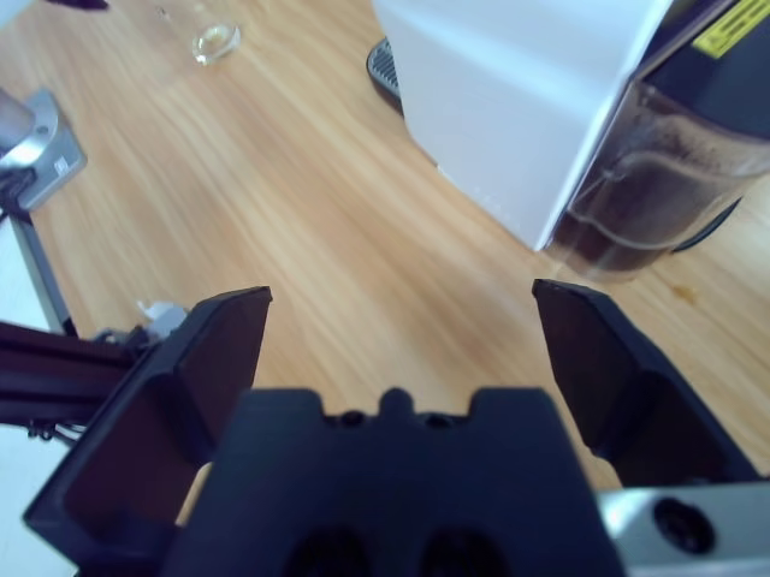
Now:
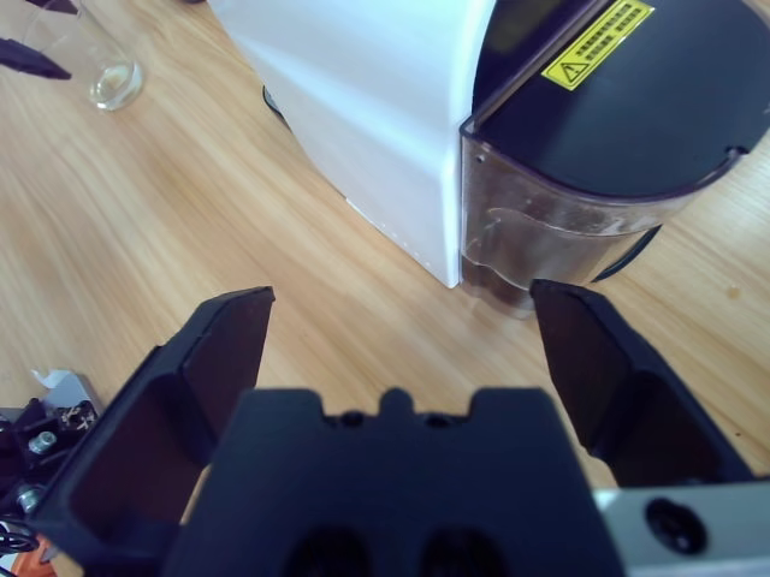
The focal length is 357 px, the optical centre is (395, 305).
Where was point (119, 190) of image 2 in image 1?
[220, 146]
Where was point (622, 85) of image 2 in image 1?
[755, 59]
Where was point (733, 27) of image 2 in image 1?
out of view
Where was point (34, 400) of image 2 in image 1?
[138, 327]
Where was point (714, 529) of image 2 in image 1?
on the gripper
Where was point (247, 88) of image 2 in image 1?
[346, 60]
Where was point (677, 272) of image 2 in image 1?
[748, 251]
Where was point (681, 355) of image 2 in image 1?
[748, 324]
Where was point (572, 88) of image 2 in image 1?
[717, 56]
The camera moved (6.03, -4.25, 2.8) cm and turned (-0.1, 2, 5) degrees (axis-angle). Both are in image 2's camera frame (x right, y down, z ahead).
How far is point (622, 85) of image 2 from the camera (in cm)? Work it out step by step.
Same point in image 1: (755, 59)
Lens distortion: too large to triangulate
Depth ≈ 11.2 cm
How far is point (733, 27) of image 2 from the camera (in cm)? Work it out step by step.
Same point in image 1: out of view, so can't triangulate
Depth ≈ 11.0 cm
